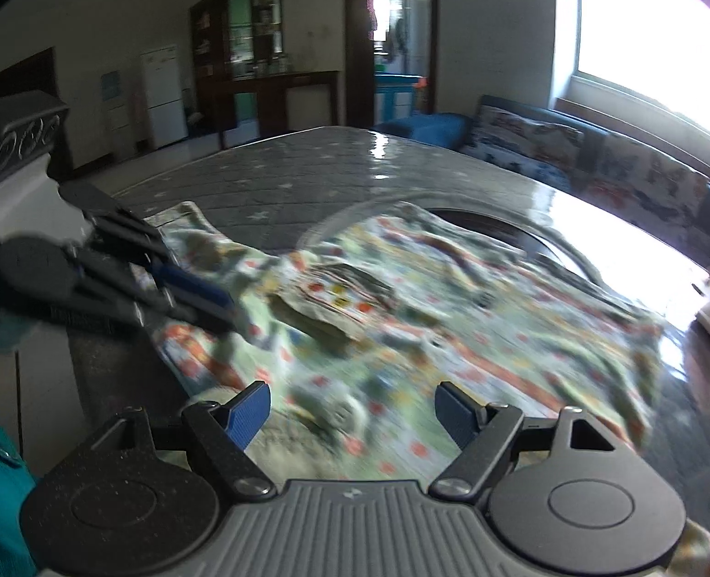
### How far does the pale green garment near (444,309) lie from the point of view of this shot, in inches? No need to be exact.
The depth is 10 in.

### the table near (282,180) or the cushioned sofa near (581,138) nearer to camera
I'd say the table.

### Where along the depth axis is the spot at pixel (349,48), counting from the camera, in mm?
2246 mm or so.

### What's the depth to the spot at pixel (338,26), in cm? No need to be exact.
Its depth is about 218 cm.

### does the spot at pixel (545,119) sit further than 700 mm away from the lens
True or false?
true

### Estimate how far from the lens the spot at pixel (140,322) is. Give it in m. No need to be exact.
Roughly 0.14 m.

